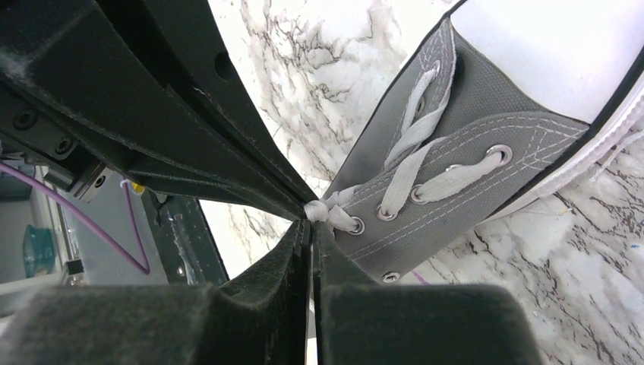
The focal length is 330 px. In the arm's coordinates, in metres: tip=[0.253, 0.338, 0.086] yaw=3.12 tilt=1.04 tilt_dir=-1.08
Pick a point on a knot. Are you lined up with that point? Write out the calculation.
Knot: pixel (316, 209)
Where the gripper would land if lowered vertically: (392, 212)
Offset right in the picture ≈ 0.001 m
Offset up in the picture ≈ 0.007 m
Picture right, in the arm's axes = (cos(yaw), sin(yaw)) = (cos(3.12), sin(3.12)) = (-1.000, 0.022)
Picture up, in the arm's axes = (-sin(yaw), cos(yaw)) = (-0.022, -1.000)
Move = offset right × picture right + offset up × picture up = 0.001 × (-1.000, 0.022) + 0.007 × (-0.022, -1.000) = (-0.001, -0.007) m
Target = tip + move = (0.253, 0.338) + (-0.001, -0.007) = (0.252, 0.331) m
Distance to move = √((-0.001)² + (-0.007)²) = 0.007 m
Lined up (within 0.02 m)? 0.007 < 0.02, so yes
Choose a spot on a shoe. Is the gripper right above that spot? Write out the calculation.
Shoe: pixel (512, 100)
Where the gripper would land if lowered vertically: (392, 212)
Offset right in the picture ≈ 0.075 m
Offset up in the picture ≈ 0.049 m
Picture right, in the arm's axes = (cos(yaw), sin(yaw)) = (cos(3.12), sin(3.12)) = (-1.000, 0.022)
Picture up, in the arm's axes = (-sin(yaw), cos(yaw)) = (-0.022, -1.000)
Move = offset right × picture right + offset up × picture up = 0.075 × (-1.000, 0.022) + 0.049 × (-0.022, -1.000) = (-0.076, -0.047) m
Target = tip + move = (0.253, 0.338) + (-0.076, -0.047) = (0.177, 0.291) m
Distance to move = √((-0.076)² + (-0.047)²) = 0.089 m
Lined up (within 0.02 m)? 0.089 ≥ 0.02, so no
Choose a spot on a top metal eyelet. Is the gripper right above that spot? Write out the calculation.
Top metal eyelet: pixel (502, 148)
Where the gripper would land if lowered vertically: (392, 212)
Offset right in the picture ≈ 0.071 m
Offset up in the picture ≈ 0.032 m
Picture right, in the arm's axes = (cos(yaw), sin(yaw)) = (cos(3.12), sin(3.12)) = (-1.000, 0.022)
Picture up, in the arm's axes = (-sin(yaw), cos(yaw)) = (-0.022, -1.000)
Move = offset right × picture right + offset up × picture up = 0.071 × (-1.000, 0.022) + 0.032 × (-0.022, -1.000) = (-0.072, -0.030) m
Target = tip + move = (0.253, 0.338) + (-0.072, -0.030) = (0.181, 0.308) m
Distance to move = √((-0.072)² + (-0.030)²) = 0.078 m
Lined up (within 0.02 m)? 0.078 ≥ 0.02, so no
